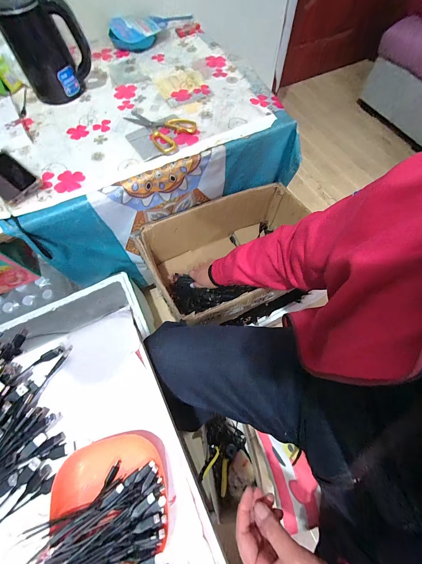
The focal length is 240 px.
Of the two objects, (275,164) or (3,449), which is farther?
(275,164)

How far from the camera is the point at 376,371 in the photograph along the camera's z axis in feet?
0.68

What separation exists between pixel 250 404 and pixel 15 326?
2.370 feet

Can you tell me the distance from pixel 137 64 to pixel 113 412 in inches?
34.37

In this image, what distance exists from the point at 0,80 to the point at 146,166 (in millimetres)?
486

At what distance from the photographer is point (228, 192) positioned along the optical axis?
67.1cm

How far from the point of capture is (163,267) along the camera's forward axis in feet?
2.48

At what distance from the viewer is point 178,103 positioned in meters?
0.60

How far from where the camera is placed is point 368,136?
1253 mm

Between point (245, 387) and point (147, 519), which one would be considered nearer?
point (147, 519)

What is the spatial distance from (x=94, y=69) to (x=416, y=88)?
4.413 feet

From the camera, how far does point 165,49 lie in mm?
692

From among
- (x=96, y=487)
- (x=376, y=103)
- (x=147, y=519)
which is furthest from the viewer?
(x=376, y=103)

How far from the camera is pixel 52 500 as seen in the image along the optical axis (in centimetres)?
30.4

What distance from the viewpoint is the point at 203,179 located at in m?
0.59

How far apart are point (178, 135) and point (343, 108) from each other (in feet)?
4.05

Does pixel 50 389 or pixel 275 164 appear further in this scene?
pixel 275 164

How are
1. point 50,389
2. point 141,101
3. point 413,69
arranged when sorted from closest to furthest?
1. point 50,389
2. point 141,101
3. point 413,69

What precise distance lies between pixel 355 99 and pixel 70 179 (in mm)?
1669

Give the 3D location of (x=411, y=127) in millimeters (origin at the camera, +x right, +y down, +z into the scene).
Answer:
(1002, -774, 1179)

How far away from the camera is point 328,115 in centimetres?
127.4

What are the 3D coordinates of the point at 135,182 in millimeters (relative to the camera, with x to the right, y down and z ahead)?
(-161, -212, 506)

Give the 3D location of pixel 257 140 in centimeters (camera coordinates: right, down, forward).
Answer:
(11.2, -34.1, 56.8)
